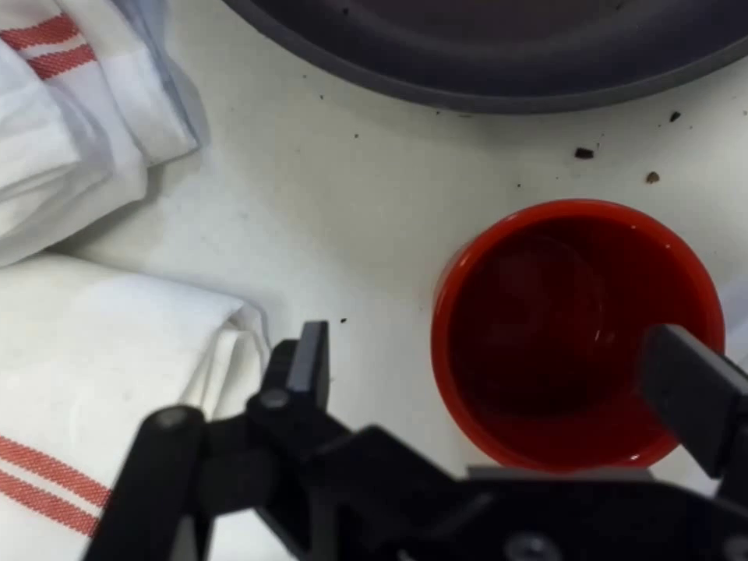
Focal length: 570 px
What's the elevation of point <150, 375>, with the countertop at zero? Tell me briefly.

Relative to the countertop, the height of point <150, 375> is 2.5 centimetres.

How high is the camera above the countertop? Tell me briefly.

The lens's height over the countertop is 26.2 centimetres.

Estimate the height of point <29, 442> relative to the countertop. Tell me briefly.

Relative to the countertop, the height of point <29, 442> is 2.2 centimetres.

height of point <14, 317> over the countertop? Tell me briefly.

Measured up from the countertop, point <14, 317> is at 2.2 centimetres.

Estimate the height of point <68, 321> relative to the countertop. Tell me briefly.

Point <68, 321> is 2.3 centimetres above the countertop.

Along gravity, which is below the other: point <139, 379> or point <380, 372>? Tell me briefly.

Of point <139, 379> and point <380, 372>, point <380, 372> is lower.

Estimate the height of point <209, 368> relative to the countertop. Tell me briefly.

Point <209, 368> is 2.2 centimetres above the countertop.

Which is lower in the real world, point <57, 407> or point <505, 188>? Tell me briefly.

The one that's lower is point <505, 188>.

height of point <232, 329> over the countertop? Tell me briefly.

Point <232, 329> is 1.9 centimetres above the countertop.

